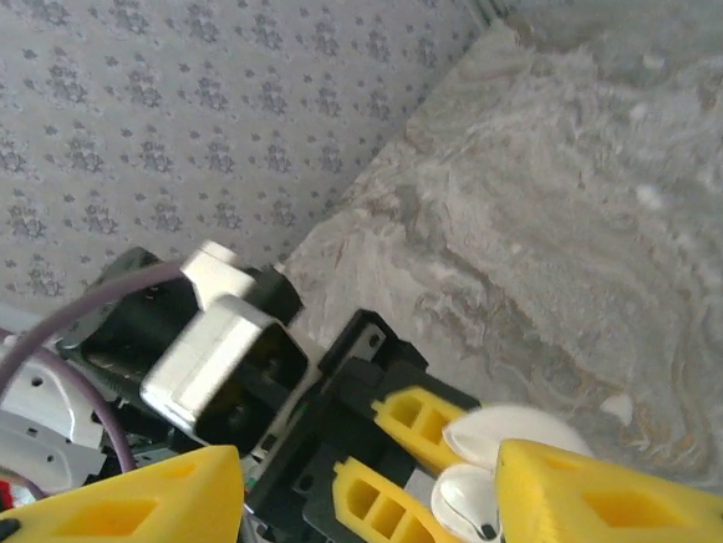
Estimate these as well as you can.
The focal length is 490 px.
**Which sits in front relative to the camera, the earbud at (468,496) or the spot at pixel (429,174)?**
the earbud at (468,496)

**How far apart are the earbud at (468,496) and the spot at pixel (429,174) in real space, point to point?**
51.4 centimetres

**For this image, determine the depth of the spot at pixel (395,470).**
18.6 centimetres

